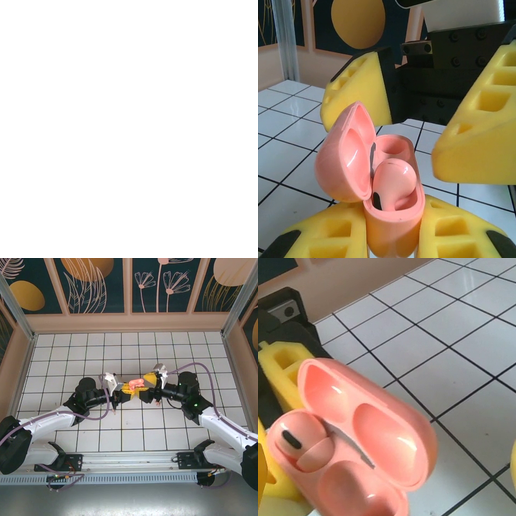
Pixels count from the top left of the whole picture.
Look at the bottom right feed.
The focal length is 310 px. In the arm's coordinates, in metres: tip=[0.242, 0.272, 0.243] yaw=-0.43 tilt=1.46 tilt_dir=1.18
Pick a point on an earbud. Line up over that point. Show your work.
Earbud: at (299, 443)
Where the gripper would land: (386, 456)
Gap right in the picture ≈ -0.029 m
Gap up in the picture ≈ 0.008 m
Picture right, in the arm's axes = (cos(yaw), sin(yaw)) = (cos(-0.43), sin(-0.43)) = (0.909, -0.417)
Picture up, in the arm's axes = (-sin(yaw), cos(yaw)) = (0.417, 0.909)
Move = gap right · picture right + gap up · picture up = -0.029 · (0.909, -0.417) + 0.008 · (0.417, 0.909) = (-0.023, 0.019) m
Goal = tip + move = (0.242, 0.272) + (-0.023, 0.019) = (0.219, 0.291) m
Distance to move = √((-0.023)² + 0.019²) = 0.030 m
Already lined up (within 0.02 m)? 0.030 ≥ 0.02, so no
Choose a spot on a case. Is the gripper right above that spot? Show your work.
Case: at (345, 491)
Where the gripper would land: (386, 456)
Gap right in the picture ≈ -0.015 m
Gap up in the picture ≈ -0.005 m
Picture right, in the arm's axes = (cos(yaw), sin(yaw)) = (cos(-0.43), sin(-0.43)) = (0.909, -0.417)
Picture up, in the arm's axes = (-sin(yaw), cos(yaw)) = (0.417, 0.909)
Move = gap right · picture right + gap up · picture up = -0.015 · (0.909, -0.417) + (-0.005) · (0.417, 0.909) = (-0.016, 0.002) m
Goal = tip + move = (0.242, 0.272) + (-0.016, 0.002) = (0.226, 0.274) m
Distance to move = √((-0.016)² + 0.002²) = 0.016 m
Lined up (within 0.02 m)? 0.016 < 0.02, so yes
